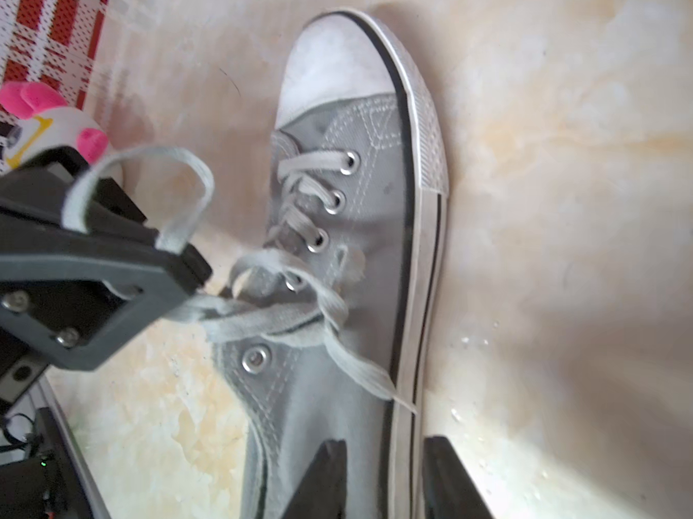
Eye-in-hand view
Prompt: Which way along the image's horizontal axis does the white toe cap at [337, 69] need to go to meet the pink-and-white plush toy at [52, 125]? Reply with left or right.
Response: left

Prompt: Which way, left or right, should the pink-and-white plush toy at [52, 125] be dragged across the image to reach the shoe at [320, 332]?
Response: right

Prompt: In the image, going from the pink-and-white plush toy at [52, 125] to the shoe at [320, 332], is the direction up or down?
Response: down

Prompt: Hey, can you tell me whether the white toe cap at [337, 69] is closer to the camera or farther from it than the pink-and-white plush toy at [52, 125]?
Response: closer

